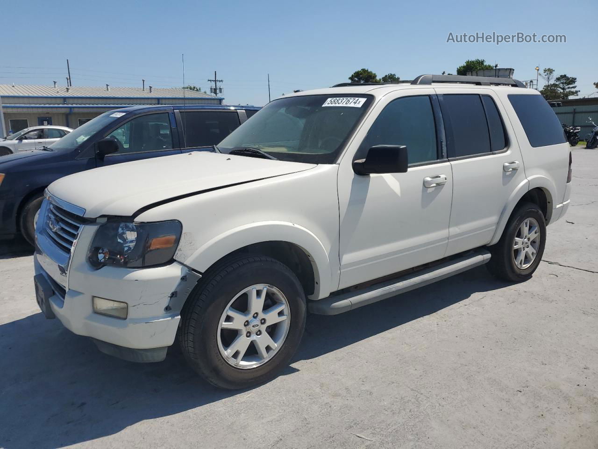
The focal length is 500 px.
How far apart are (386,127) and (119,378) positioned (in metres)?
2.55

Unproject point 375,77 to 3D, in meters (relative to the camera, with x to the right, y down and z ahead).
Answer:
(9.24, -17.67, 60.19)

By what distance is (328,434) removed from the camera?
2.69m

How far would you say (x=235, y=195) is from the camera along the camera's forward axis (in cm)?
293

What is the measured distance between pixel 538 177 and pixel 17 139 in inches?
698

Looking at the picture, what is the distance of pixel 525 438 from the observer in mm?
2662

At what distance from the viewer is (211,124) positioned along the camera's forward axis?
707cm

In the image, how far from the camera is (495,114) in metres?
4.63

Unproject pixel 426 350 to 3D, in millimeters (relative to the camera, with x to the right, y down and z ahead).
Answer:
(934, 920, 3656)

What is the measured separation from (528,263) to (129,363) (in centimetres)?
393

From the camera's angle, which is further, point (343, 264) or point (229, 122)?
point (229, 122)

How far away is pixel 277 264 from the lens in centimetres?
309

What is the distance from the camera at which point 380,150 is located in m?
3.29

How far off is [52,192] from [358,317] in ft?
8.49

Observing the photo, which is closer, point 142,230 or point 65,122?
point 142,230

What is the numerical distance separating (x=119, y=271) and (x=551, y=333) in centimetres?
325

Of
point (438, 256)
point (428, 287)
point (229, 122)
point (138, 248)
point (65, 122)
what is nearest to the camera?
point (138, 248)

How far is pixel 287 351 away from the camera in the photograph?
3244 mm

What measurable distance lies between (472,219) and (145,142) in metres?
4.35

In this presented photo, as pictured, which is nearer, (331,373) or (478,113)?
(331,373)

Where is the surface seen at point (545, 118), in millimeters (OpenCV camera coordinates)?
(2553, -1096, 5184)

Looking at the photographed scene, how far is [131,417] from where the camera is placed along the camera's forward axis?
2.84 m

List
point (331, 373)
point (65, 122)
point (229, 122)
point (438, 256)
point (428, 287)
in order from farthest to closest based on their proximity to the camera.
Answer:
point (65, 122), point (229, 122), point (428, 287), point (438, 256), point (331, 373)
